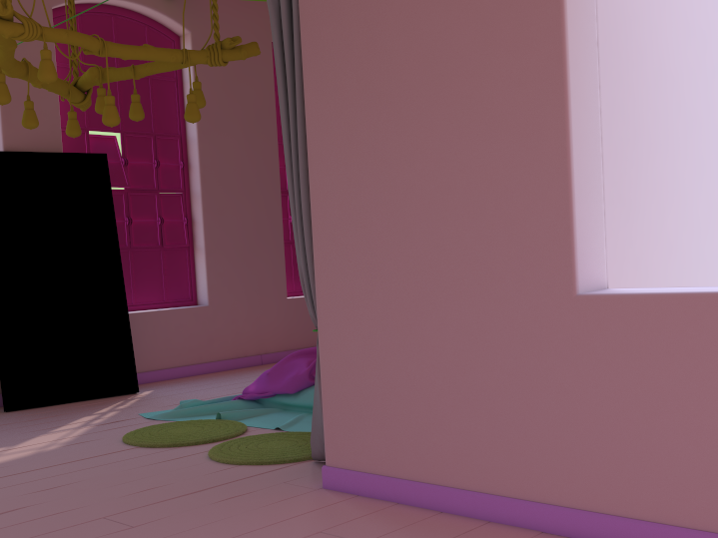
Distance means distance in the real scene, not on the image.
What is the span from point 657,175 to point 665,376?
4.04ft

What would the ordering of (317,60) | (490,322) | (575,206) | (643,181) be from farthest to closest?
1. (317,60)
2. (643,181)
3. (490,322)
4. (575,206)

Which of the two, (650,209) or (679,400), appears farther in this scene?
(650,209)

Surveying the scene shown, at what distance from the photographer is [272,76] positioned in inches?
395

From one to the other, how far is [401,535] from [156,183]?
6.40 meters

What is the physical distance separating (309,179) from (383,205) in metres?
0.50

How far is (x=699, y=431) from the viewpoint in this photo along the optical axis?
9.70 feet

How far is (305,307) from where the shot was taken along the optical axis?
10268 mm

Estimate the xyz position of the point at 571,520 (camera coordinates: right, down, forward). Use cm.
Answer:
(81, 95, 330)

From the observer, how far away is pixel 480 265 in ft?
11.7

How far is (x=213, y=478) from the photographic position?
459cm

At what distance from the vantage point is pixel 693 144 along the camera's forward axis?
13.8ft

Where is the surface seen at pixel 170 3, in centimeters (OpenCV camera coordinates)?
(-190, -267, 910)

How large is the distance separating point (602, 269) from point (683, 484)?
0.87 meters

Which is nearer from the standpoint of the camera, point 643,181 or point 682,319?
point 682,319

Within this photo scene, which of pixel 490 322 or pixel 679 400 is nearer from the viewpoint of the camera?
pixel 679 400

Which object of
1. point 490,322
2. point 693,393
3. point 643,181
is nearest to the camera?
point 693,393

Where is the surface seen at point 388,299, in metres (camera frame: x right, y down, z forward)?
(0.13, 0.14, 3.92)

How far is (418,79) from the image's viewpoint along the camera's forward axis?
3747mm

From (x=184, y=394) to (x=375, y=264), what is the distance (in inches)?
169

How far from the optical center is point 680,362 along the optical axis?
2.99 metres

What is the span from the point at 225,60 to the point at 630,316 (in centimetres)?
347

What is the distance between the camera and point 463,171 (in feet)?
11.8
